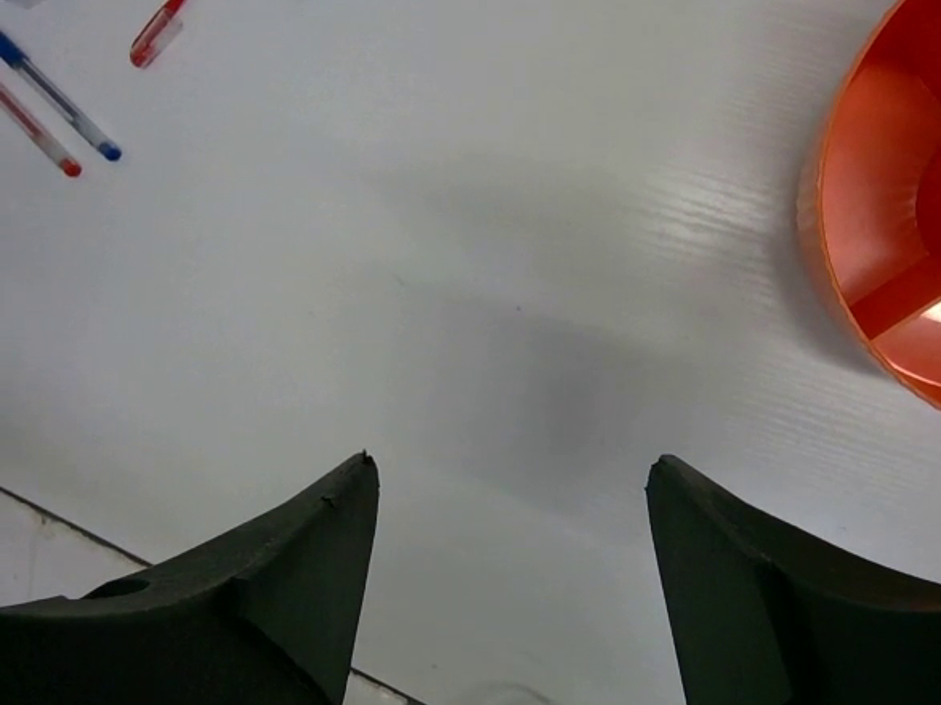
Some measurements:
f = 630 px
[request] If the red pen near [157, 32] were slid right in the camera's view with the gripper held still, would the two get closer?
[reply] Yes.
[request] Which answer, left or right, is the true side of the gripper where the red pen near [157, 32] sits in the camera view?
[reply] Left.
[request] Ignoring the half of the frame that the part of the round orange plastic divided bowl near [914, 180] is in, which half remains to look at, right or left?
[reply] Left.
